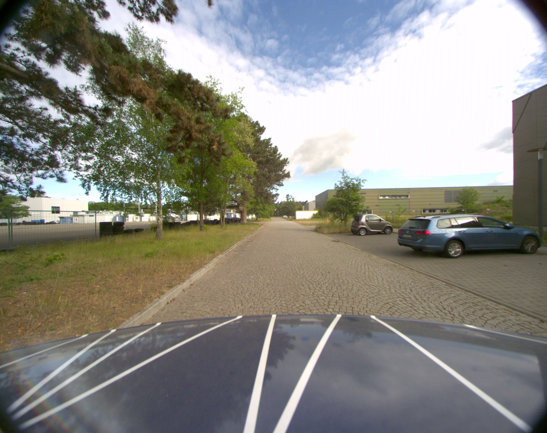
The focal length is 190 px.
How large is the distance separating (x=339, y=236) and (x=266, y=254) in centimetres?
868

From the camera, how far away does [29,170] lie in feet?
22.8

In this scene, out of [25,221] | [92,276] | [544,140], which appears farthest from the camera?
[544,140]

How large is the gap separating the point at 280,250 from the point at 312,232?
421 inches

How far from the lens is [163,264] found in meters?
5.28

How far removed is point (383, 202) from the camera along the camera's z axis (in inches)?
2704

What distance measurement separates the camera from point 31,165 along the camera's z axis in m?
6.79

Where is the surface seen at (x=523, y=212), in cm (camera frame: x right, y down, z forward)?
(1905, -49, 1470)

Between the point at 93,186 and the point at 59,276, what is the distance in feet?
19.0

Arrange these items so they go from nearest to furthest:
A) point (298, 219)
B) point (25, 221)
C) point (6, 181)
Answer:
1. point (6, 181)
2. point (25, 221)
3. point (298, 219)

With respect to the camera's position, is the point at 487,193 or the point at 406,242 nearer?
the point at 406,242

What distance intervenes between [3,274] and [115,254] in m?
2.52

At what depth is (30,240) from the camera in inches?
573

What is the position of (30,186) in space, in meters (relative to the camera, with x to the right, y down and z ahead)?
(-9.45, -1.23, 7.43)

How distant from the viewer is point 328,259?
287 inches

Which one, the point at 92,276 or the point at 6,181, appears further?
the point at 6,181

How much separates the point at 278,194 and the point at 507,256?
29.9m

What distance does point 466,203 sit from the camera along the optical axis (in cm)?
5217

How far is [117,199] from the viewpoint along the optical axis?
9.65 metres

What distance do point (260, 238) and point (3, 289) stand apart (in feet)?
38.6

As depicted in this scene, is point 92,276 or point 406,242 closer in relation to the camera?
point 92,276

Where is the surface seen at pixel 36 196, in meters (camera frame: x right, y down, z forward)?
(-10.06, -0.92, 8.12)

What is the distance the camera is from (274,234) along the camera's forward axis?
1700 cm
